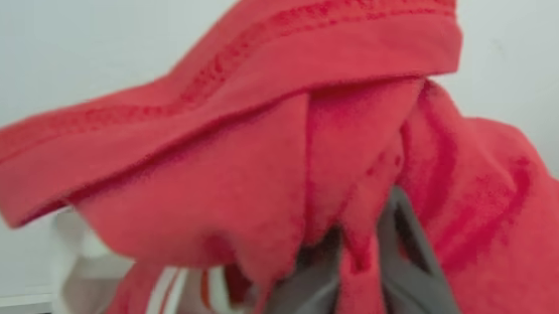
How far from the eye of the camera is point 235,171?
0.089 meters

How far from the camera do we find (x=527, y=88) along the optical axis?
692 mm

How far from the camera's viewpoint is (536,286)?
92 mm

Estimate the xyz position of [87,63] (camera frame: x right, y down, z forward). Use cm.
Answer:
(-20.3, -10.0, 55.8)

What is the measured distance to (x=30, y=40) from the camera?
1.752 ft

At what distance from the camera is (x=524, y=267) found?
94 millimetres

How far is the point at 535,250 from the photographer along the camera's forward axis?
9.5 centimetres

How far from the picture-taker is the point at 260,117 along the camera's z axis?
0.299ft

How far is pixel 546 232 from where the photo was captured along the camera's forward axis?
3.81 inches

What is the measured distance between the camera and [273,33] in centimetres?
9.4
